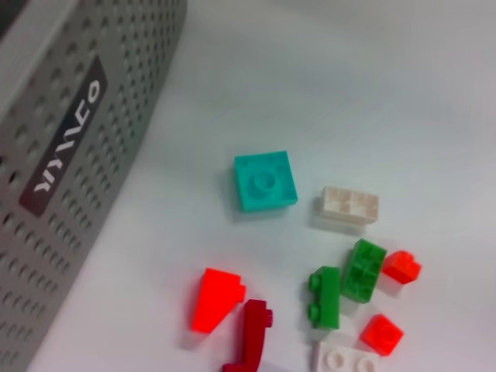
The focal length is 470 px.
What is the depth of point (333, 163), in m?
0.288
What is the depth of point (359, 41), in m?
0.323
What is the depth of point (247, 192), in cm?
26.7
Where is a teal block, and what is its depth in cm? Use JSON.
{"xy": [265, 180], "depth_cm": 27.1}
